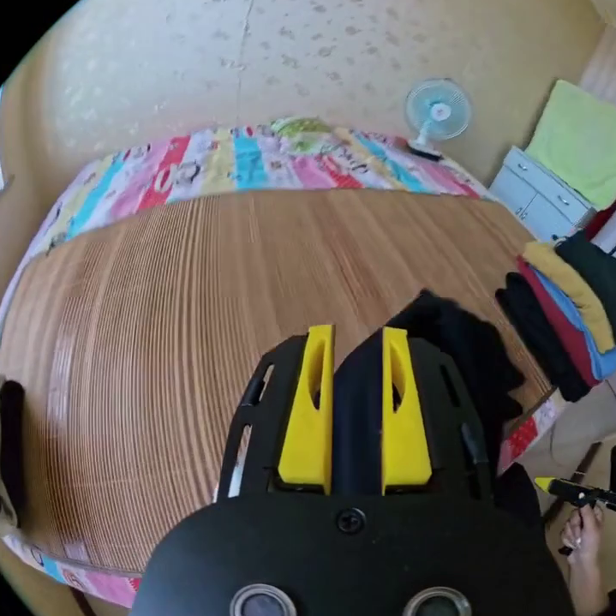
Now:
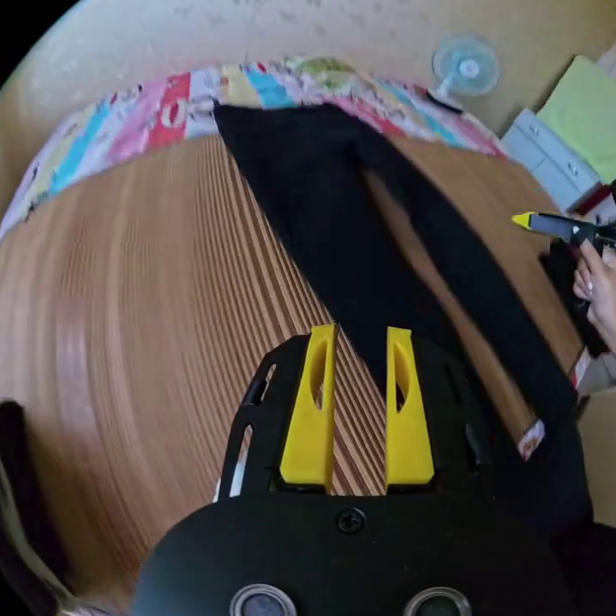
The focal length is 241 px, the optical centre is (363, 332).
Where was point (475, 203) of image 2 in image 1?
[418, 248]
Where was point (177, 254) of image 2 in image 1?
[150, 305]
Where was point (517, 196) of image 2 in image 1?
[479, 234]
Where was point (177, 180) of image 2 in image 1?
[159, 244]
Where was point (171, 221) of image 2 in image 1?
[150, 279]
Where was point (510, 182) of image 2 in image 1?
[474, 222]
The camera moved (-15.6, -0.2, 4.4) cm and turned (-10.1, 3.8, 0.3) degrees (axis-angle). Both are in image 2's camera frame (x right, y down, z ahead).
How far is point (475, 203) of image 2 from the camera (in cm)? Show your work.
Match in image 1: (418, 248)
Lens distortion: too large to triangulate
Depth by eye ≈ 46.6 cm
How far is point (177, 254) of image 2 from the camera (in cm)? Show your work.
Match in image 1: (150, 305)
Lens distortion: too large to triangulate
Depth by eye ≈ 22.8 cm
